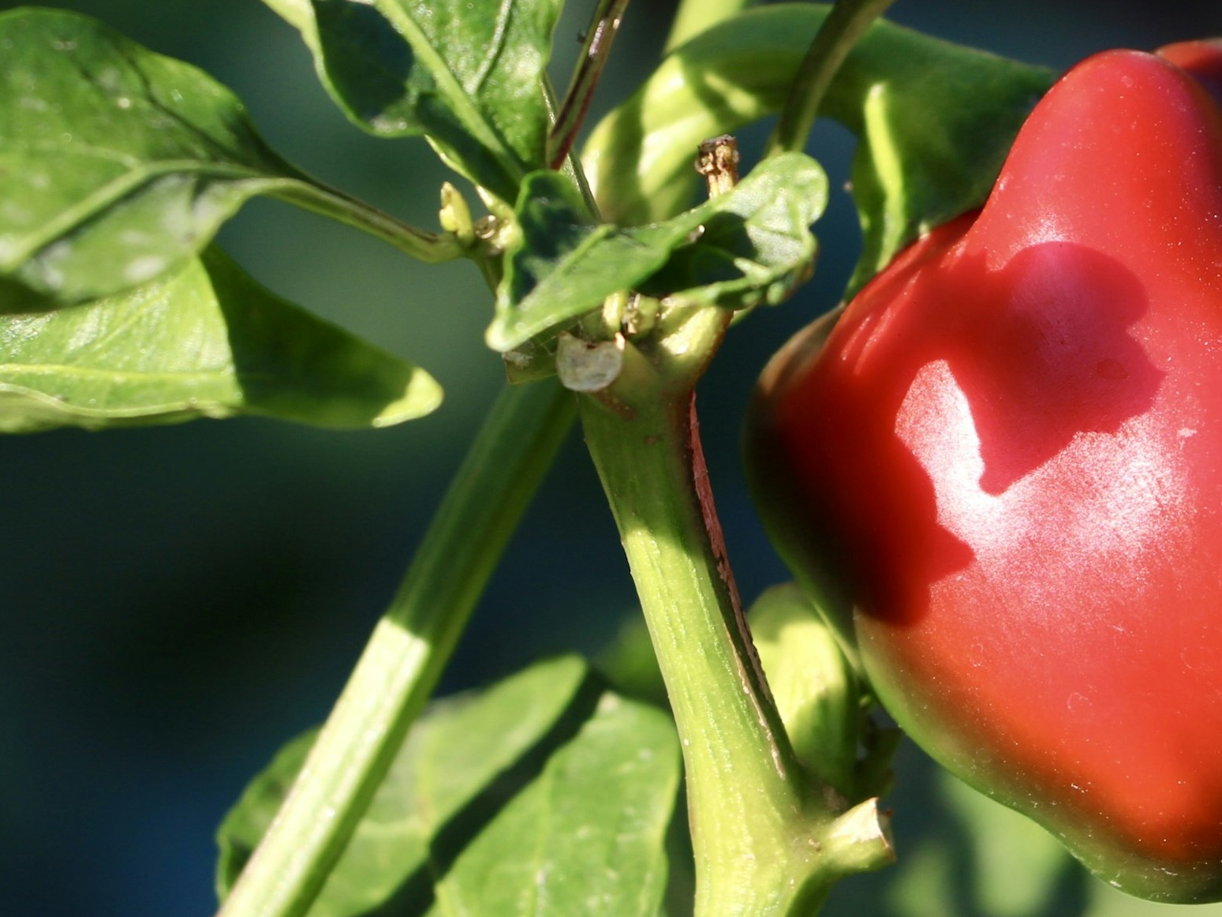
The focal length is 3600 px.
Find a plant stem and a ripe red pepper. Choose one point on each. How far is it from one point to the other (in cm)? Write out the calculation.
Plant stem: at (272, 883), depth ≈ 31.1 cm
Ripe red pepper: at (1148, 480), depth ≈ 29.8 cm
Gap across the image ≈ 8.2 cm
Depth gap = 31.1 − 29.8 = 1.3 cm
Distance = √(gap across the image² + depth gap²) = √(8.2² + 1.3²) = 8.3 cm
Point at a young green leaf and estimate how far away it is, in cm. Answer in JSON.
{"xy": [42, 365], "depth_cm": 29.1}
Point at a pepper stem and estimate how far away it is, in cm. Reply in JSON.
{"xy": [718, 675], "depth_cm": 30.0}
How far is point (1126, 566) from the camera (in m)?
0.30
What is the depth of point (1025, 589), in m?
0.30
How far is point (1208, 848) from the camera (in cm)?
31.3
